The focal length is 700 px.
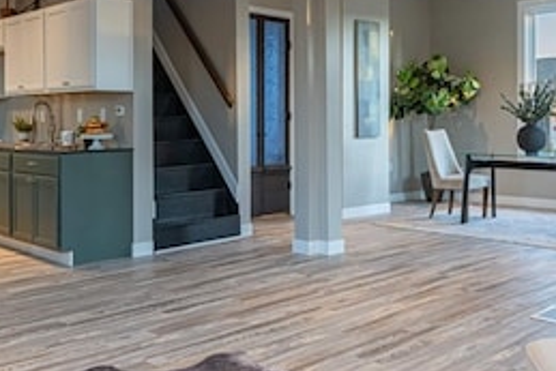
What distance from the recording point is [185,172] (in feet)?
22.3

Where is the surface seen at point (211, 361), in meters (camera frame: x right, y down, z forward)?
(-0.30, 0.82, 3.43)

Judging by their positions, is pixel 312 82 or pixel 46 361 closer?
pixel 46 361

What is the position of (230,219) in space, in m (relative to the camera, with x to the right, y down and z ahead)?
(-0.43, 0.31, 6.76)

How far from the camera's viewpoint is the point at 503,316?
13.5ft

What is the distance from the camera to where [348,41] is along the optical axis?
8340 millimetres

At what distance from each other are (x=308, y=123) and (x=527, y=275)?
2.16 m

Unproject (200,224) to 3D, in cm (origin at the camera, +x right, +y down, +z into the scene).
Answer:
(-69, 33, 650)

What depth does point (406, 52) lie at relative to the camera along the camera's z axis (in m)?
9.78

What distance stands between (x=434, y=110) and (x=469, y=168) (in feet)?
7.58

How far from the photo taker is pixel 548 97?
7.98 m

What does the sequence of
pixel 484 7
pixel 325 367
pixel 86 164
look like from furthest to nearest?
pixel 484 7
pixel 86 164
pixel 325 367

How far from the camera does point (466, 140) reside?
982 cm

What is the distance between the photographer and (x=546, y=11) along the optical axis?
8804 mm

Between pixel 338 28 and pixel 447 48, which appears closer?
pixel 338 28

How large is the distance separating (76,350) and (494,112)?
721 cm

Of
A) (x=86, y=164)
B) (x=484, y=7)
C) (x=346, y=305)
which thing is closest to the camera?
(x=346, y=305)

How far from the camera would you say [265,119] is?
8.18 meters

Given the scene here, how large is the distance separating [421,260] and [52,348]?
301 centimetres

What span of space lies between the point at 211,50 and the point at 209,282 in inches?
114

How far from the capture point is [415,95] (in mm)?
9339

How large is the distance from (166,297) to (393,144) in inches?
223

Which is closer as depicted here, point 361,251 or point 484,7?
point 361,251
